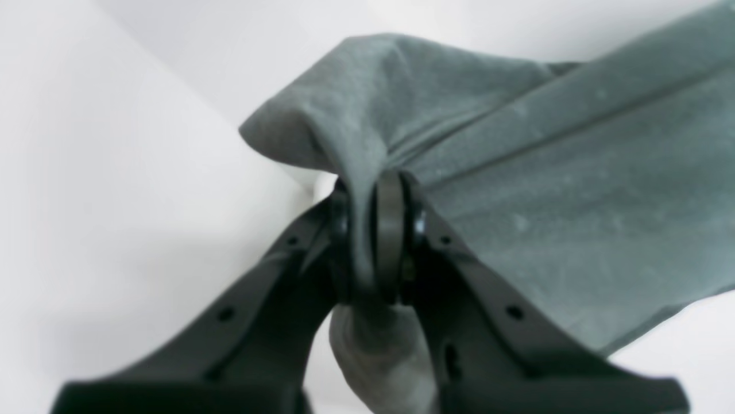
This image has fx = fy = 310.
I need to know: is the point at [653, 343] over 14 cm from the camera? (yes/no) yes
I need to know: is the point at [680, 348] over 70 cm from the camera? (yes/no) no
